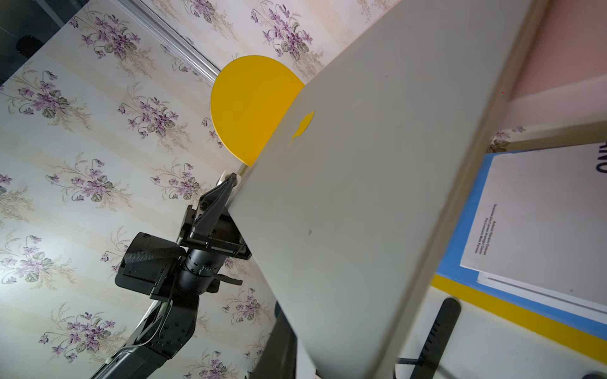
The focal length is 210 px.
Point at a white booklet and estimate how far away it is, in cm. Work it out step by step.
Location: (536, 246)
Opposite edges: (533, 151), (533, 300)
Apparent span = 300 − 151 = 149 px
Physical span ≈ 15.9 cm
Distance from the camera = focal length × physical span ÷ apparent span = 210 × 15.9 ÷ 149 = 22.4 cm
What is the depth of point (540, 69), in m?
0.060
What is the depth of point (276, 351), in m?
0.069
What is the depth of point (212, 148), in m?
0.709
